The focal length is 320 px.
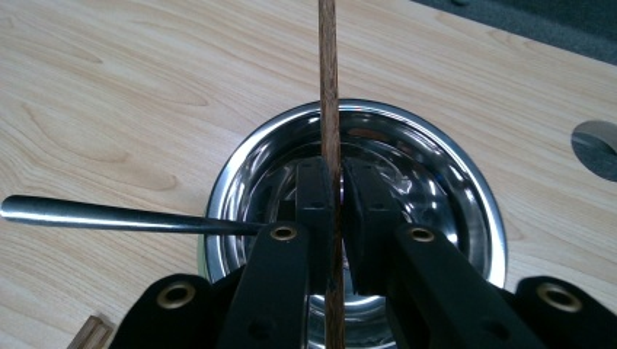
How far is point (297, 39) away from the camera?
263 mm

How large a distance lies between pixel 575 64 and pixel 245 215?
0.289 metres

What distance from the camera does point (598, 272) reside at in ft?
0.616

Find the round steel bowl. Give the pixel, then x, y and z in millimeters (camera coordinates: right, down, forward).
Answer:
(438,191), at (70, 9, 169)

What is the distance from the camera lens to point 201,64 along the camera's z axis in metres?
0.251

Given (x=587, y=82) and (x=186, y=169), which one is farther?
(x=587, y=82)

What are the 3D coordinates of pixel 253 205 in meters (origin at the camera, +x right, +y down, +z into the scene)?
(-0.028, 0.016, 0.163)

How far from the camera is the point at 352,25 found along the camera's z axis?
0.271 metres

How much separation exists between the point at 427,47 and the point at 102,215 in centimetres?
25.7

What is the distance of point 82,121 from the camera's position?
228 mm

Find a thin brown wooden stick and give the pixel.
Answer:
(328, 80)

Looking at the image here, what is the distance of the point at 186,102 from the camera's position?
0.773 ft

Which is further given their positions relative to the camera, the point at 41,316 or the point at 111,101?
the point at 111,101

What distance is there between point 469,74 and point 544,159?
0.084m

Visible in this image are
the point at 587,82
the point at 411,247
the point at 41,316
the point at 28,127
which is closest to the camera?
the point at 411,247

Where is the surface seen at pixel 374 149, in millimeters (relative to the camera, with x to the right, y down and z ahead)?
(38, -14, 179)

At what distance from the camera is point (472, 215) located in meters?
0.154

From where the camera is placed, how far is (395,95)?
0.241 metres

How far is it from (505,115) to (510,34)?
8.8 centimetres
